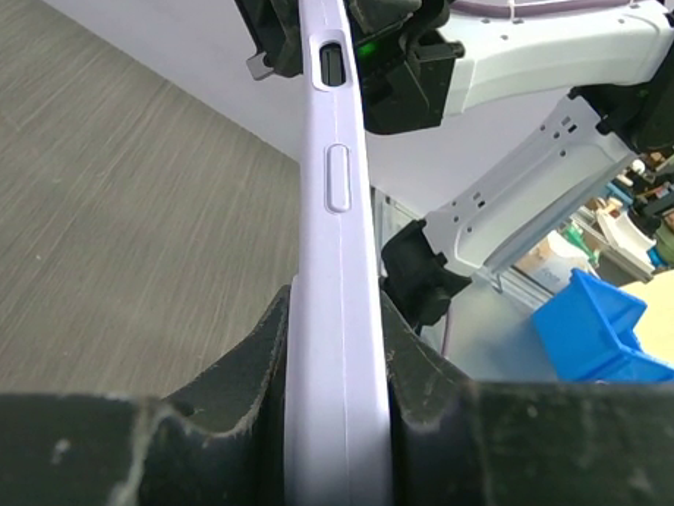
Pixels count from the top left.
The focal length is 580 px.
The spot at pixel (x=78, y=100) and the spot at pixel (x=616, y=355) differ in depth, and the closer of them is the spot at pixel (x=78, y=100).
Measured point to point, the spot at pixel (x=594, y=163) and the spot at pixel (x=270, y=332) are 47.1 centimetres apart.
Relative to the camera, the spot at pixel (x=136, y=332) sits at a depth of 48.5 centimetres.
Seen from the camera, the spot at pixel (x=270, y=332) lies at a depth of 10.8 centimetres.
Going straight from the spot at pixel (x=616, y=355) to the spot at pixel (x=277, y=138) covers 56.6 centimetres.
